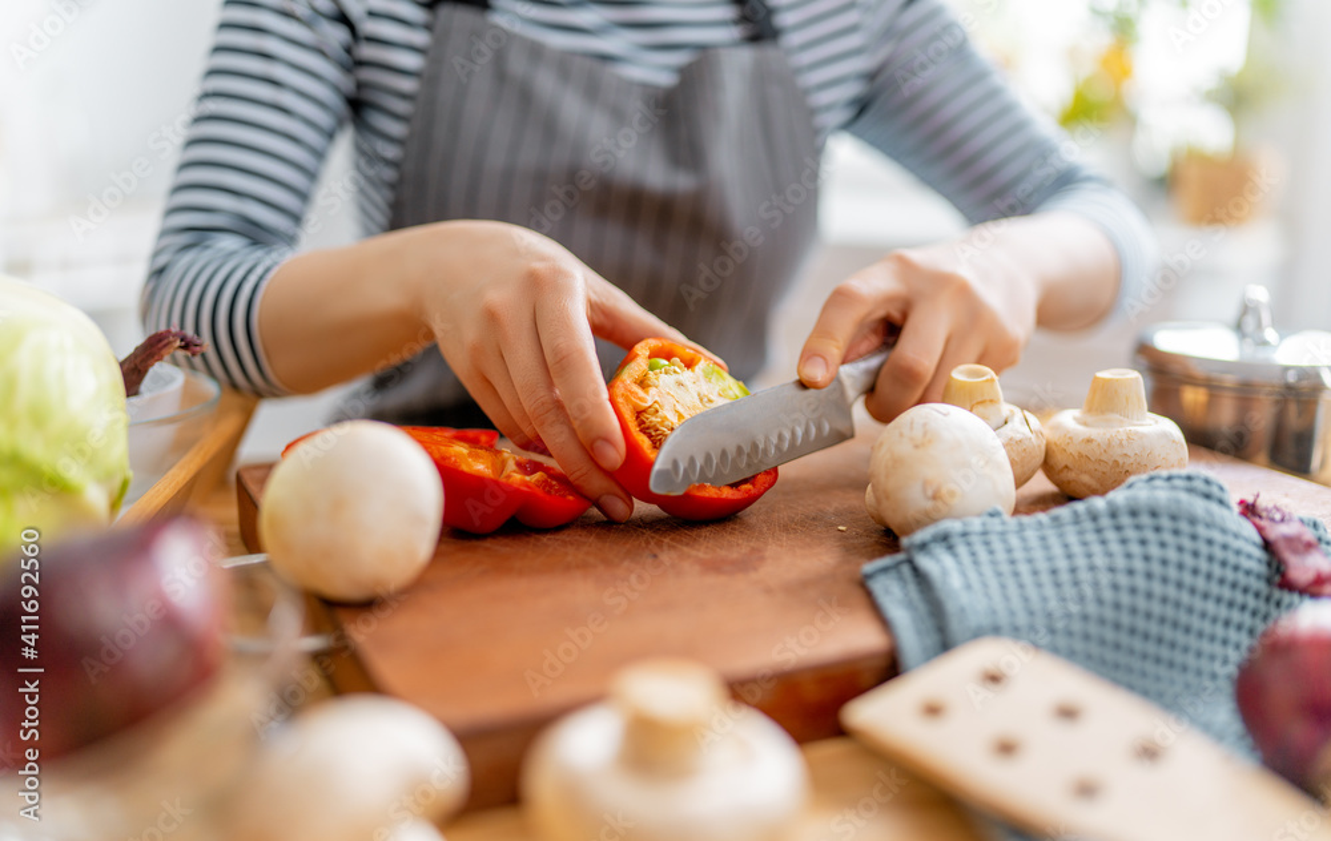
### Do you know how wide the white mushroom at [353, 511] is?
[1] 18.9 cm
[2] 32.4 cm
[3] 11.0 cm
[4] 6.4 cm
4

### ok so the mushroom cap at [1108, 451] or the red bell pepper at [493, 482], which is the big one
[1] the red bell pepper
[2] the mushroom cap
1

### I need to know which of the white mushroom at [353, 511] and the mushroom cap at [1108, 451] is farther from the camera.
[1] the mushroom cap
[2] the white mushroom
1

